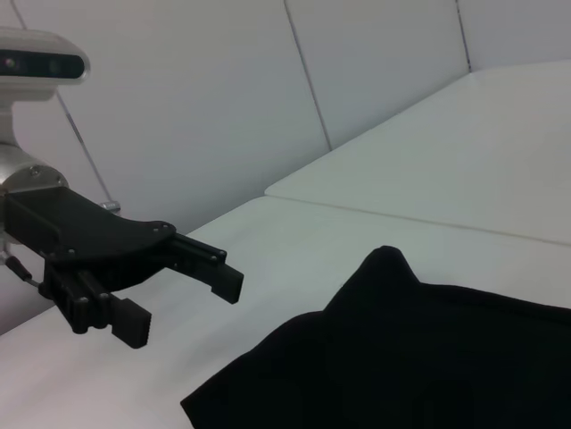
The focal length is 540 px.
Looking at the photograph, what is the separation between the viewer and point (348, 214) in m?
0.700

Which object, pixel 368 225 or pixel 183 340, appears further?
pixel 368 225

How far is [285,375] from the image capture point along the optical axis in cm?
42.5

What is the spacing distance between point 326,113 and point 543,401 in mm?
752

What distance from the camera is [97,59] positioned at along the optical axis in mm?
768

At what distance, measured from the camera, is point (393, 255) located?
54.2cm

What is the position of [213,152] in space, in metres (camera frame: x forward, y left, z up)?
(0.893, 0.128, 0.105)

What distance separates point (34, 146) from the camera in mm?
740

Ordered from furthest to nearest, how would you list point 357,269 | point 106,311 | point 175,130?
1. point 175,130
2. point 357,269
3. point 106,311

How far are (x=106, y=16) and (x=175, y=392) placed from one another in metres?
0.551

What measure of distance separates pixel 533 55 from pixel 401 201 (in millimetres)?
562

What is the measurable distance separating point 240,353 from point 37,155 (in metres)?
0.447

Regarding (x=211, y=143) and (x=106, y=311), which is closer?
(x=106, y=311)

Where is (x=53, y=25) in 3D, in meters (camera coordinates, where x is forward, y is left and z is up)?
(0.731, 0.319, 0.255)

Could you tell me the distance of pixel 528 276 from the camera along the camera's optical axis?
1.449 ft

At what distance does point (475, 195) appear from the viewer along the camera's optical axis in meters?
0.613

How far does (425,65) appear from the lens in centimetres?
112.0

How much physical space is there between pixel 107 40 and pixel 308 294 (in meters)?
0.488

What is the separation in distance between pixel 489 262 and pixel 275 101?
0.559 metres

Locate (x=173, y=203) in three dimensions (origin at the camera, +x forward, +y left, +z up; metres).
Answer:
(0.867, 0.189, 0.020)

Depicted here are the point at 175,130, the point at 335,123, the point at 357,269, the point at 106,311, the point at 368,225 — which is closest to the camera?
the point at 106,311

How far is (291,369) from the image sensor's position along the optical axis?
0.429 m

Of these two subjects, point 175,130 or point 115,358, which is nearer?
point 115,358
